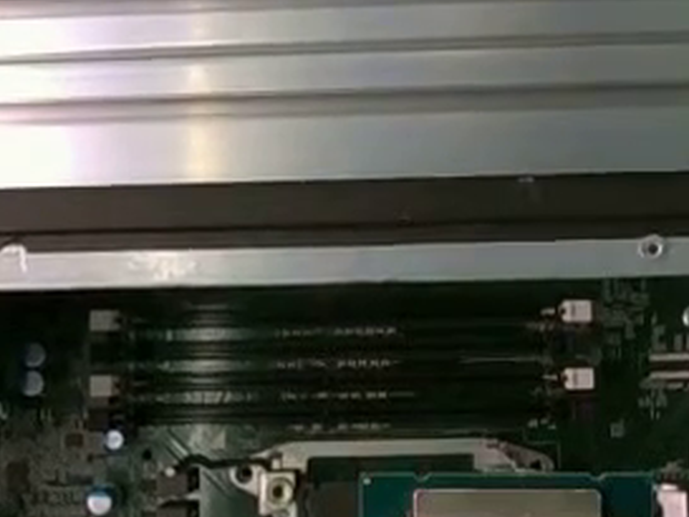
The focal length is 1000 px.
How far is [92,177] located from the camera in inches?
14.49

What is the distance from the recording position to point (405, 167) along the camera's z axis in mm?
354

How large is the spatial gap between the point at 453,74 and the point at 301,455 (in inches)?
5.56

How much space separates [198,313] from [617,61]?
0.555 feet

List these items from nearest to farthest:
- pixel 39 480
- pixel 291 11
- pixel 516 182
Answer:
pixel 516 182, pixel 39 480, pixel 291 11

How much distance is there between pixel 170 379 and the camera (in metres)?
0.33

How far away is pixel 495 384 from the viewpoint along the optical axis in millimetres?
319

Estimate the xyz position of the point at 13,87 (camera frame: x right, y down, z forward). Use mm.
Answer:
(-120, -63, 374)

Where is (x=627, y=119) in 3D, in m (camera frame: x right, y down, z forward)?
(0.100, -0.049, 0.344)

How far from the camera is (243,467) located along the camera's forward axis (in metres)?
0.33

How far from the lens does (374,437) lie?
32.5cm

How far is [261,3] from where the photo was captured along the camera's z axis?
363 millimetres

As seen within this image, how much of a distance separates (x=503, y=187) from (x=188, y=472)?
19.0cm

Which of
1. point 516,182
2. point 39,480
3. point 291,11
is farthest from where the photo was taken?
point 291,11

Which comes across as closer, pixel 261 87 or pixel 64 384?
pixel 64 384

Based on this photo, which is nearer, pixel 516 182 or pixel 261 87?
pixel 516 182

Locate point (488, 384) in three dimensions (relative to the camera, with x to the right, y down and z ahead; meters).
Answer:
(0.046, 0.040, 0.319)

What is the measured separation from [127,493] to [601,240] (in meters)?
0.21

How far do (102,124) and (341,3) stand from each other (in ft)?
0.32

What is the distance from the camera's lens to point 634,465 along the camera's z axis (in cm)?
31.5

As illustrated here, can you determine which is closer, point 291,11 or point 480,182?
point 480,182

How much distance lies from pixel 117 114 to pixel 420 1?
0.384ft

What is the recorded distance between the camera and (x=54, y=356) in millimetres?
339
